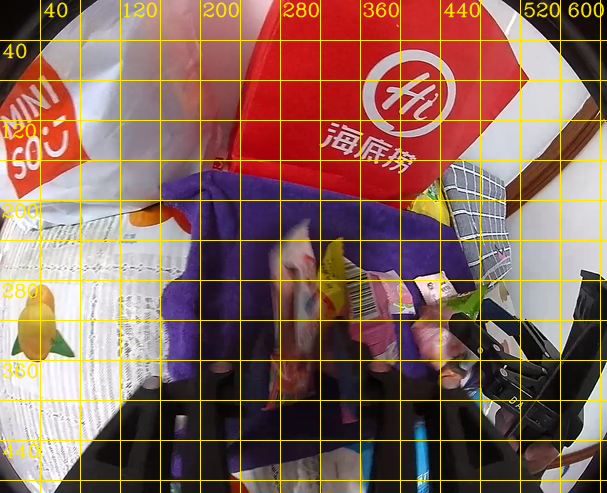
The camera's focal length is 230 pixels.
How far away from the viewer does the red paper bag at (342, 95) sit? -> 130 mm
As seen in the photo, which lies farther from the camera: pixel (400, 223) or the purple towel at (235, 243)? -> pixel (400, 223)
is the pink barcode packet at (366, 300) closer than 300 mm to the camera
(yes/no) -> yes
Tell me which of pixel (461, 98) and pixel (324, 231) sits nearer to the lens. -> pixel (461, 98)
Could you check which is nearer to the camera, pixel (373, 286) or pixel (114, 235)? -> pixel (373, 286)
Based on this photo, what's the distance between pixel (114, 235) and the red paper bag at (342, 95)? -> 209 mm
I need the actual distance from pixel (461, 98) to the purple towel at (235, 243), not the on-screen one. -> 233 mm
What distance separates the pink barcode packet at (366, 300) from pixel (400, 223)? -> 171 mm
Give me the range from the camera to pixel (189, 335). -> 115 mm
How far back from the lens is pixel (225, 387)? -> 73 mm
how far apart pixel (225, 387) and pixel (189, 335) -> 55 mm
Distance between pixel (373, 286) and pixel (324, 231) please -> 113 mm
